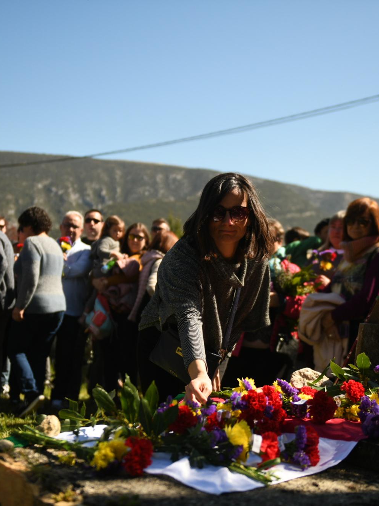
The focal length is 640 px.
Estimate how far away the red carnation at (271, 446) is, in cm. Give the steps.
Edges: (269, 431), (269, 460)
True size ≈ 10.6 cm
Size in the image = 460 - 431 = 29 px
Depth = focal length * true size / size in the image = 640 * 10.6 / 29 = 233.9 cm
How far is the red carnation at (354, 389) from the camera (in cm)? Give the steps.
Edges: (343, 382), (361, 397)
True size ≈ 10.5 cm
Size in the image = sqrt((361 - 343)^2 + (397 - 382)^2) = 23 px
Depth = focal length * true size / size in the image = 640 * 10.5 / 23 = 292.2 cm
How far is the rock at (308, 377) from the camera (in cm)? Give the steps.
Edges: (289, 382), (331, 381)
True size ≈ 23.2 cm
Size in the image = sqrt((331 - 289)^2 + (382 - 381)^2) = 42 px
Depth = focal length * true size / size in the image = 640 * 23.2 / 42 = 353.5 cm
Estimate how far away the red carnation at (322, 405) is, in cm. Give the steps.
Edges: (322, 390), (322, 424)
True size ≈ 14.2 cm
Size in the image = 424 - 390 = 34 px
Depth = focal length * true size / size in the image = 640 * 14.2 / 34 = 267.3 cm
